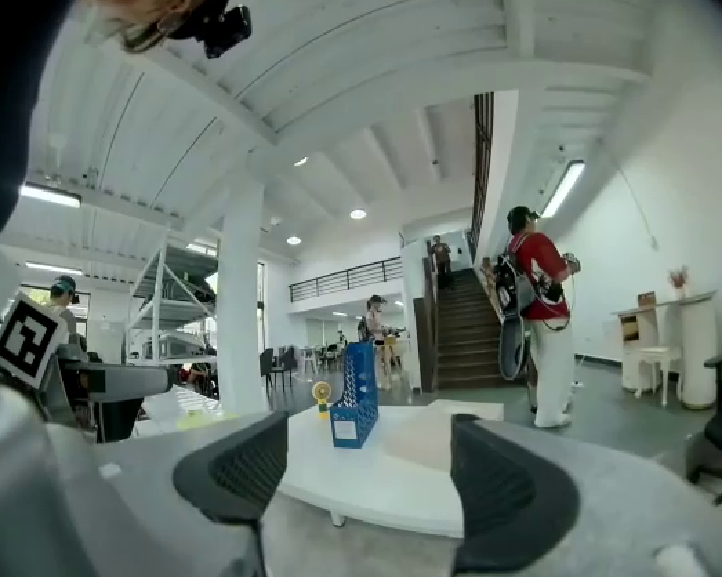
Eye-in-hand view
**What distance separates point [452, 376] from point [283, 256]? [cm] Number only.**
860

**What distance separates point [280, 254] from point [410, 265]? [cm] Number only.**
751

**What distance separates point [235, 167] from point [410, 345]? [cm] Number only.**
295

**Work out how far point [410, 345] is from the camera's viewpoint. [cm] Number only.**
271

